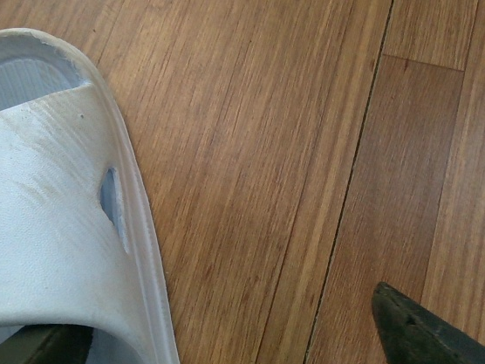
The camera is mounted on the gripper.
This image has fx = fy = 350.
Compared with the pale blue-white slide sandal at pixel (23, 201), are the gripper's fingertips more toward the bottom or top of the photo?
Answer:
Bottom
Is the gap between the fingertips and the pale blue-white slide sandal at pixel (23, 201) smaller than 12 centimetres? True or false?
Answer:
True
